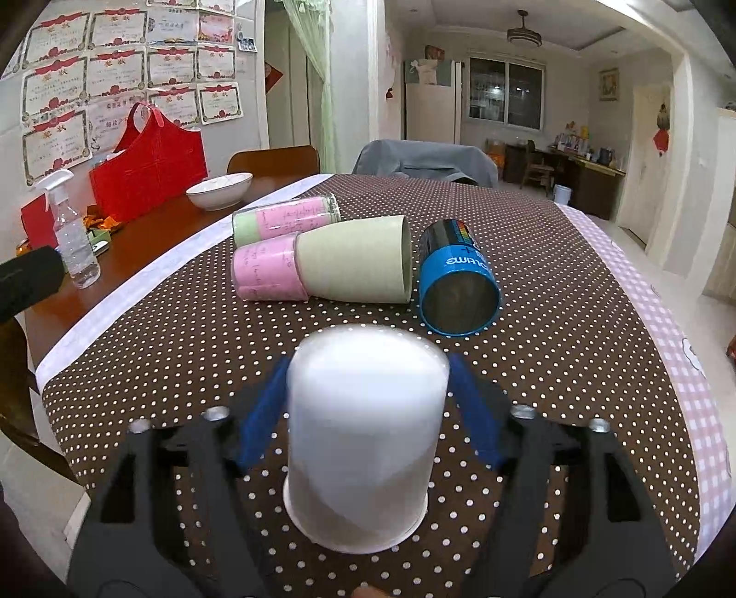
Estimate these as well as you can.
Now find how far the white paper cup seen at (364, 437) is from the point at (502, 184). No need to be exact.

approx. 445 centimetres

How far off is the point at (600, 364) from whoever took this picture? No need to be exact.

approx. 18 centimetres

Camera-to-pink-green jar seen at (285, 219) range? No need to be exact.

approx. 32 centimetres

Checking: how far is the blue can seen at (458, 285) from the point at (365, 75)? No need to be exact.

approx. 235 centimetres

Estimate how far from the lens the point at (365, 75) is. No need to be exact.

approx. 184 centimetres

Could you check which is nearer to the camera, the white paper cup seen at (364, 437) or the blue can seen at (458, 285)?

the white paper cup

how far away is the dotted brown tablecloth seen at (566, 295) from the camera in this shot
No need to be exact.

approx. 27 centimetres

